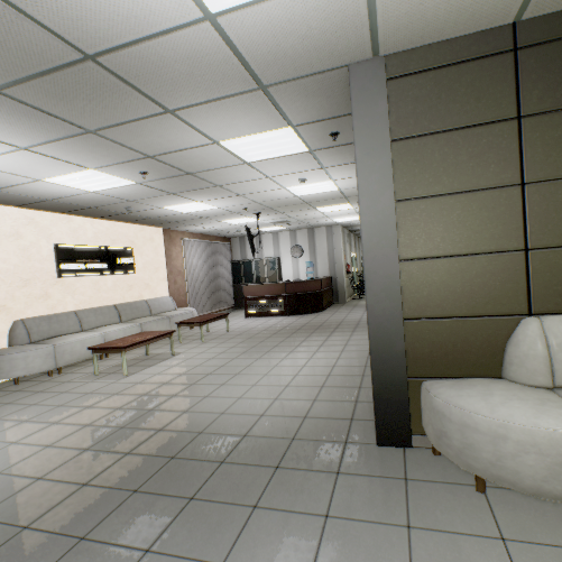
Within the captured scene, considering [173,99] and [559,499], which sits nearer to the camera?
[559,499]

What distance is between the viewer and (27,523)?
8.12 feet

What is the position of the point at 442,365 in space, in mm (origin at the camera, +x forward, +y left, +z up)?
(2987, -1343, -702)

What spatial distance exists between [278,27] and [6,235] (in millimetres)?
6899

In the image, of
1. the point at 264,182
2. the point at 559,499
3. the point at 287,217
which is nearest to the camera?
the point at 559,499

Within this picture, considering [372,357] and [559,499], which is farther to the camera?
[372,357]

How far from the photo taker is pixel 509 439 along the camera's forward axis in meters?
2.17

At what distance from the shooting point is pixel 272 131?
4.37 m

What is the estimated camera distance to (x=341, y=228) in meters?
15.6

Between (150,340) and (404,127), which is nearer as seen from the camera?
(404,127)

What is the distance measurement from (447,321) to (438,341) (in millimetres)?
184

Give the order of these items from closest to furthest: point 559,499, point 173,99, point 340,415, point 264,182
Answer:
point 559,499 → point 173,99 → point 340,415 → point 264,182

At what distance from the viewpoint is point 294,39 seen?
2.67 m

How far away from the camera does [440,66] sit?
2.88 metres

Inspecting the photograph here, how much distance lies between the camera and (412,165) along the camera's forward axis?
2.98 meters

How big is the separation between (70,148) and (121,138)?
72cm

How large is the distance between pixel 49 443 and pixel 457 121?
4.93m

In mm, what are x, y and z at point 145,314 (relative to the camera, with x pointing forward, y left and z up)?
(10066, 3824, -956)

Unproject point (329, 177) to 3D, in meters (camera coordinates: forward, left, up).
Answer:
(6.90, -0.92, 1.97)

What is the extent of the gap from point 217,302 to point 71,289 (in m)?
6.82

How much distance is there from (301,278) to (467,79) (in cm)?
1294

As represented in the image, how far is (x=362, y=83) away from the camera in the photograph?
9.94ft

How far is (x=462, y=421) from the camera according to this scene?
241 centimetres
